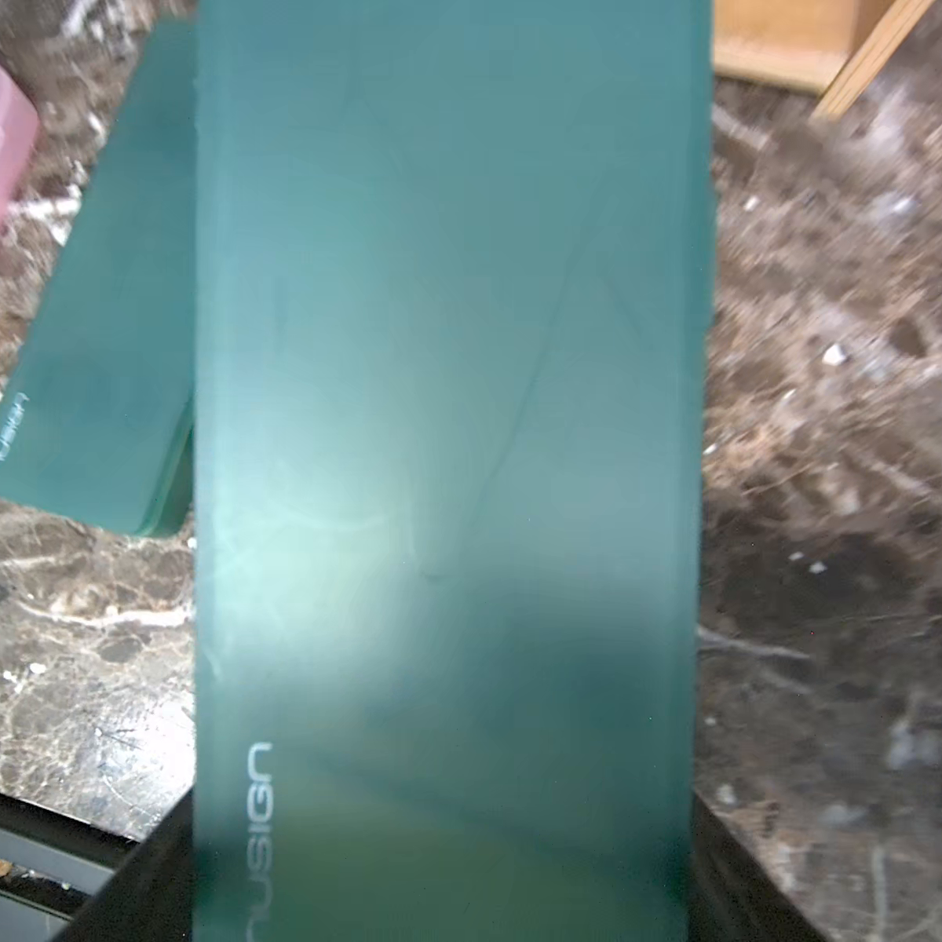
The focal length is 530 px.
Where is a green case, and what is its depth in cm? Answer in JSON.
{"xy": [457, 210], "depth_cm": 7.0}
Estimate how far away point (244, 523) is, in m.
0.067
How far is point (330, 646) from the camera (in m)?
0.065
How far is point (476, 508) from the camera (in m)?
0.067
